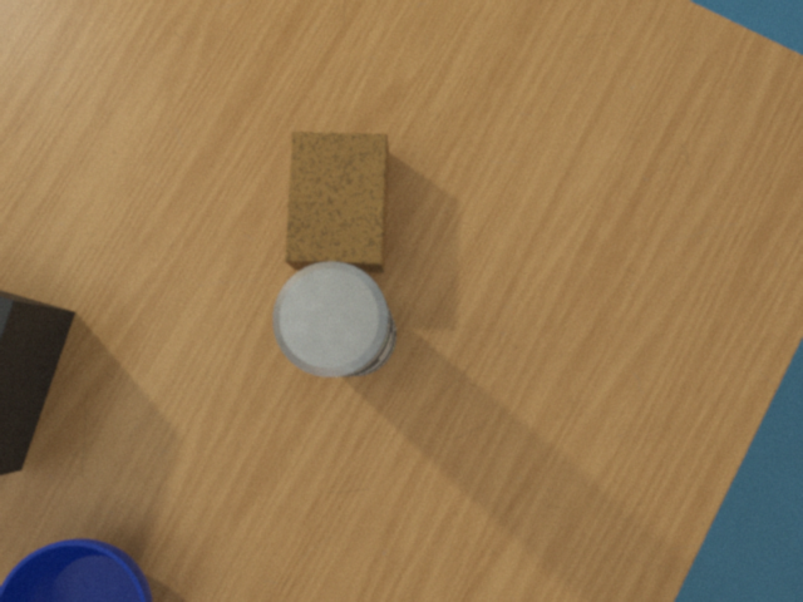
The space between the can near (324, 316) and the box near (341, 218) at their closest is 15 millimetres.
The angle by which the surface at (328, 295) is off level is 0 degrees.
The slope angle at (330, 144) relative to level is 0 degrees.
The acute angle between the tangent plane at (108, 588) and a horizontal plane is 0 degrees.
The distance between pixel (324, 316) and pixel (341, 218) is 121 millimetres.
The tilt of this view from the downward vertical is 7 degrees.
